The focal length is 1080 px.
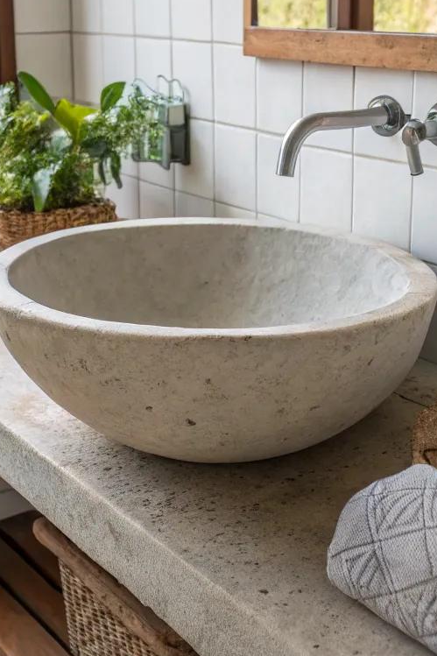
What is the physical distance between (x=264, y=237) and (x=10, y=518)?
102cm

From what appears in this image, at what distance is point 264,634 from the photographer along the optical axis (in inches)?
35.1

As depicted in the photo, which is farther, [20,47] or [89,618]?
[20,47]

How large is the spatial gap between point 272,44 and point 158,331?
2.46 ft

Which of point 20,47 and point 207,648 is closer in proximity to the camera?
point 207,648

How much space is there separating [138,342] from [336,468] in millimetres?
288

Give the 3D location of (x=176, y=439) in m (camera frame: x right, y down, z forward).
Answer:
(-0.04, 0.11, 1.08)

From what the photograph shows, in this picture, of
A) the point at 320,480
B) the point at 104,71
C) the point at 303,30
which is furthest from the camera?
the point at 104,71

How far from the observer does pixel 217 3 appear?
5.70ft

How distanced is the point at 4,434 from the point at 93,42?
1.06 m

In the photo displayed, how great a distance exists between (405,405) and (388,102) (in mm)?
388

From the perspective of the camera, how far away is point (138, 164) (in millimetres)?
2048

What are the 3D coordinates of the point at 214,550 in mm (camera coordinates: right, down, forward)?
(-4, 201, 1002)

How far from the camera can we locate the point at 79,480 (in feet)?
3.75

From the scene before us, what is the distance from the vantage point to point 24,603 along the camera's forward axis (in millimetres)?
1866

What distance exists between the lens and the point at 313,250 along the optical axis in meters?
1.47

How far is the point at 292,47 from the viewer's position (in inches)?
61.7

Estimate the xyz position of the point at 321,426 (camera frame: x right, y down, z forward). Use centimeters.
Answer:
(10, 10, 111)

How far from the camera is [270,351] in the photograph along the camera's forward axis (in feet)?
3.26

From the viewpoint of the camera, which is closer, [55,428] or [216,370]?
[216,370]

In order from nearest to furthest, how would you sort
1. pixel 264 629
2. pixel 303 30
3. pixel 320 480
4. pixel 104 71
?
pixel 264 629 → pixel 320 480 → pixel 303 30 → pixel 104 71

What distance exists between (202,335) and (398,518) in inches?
9.6

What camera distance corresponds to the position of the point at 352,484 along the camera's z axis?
44.2 inches
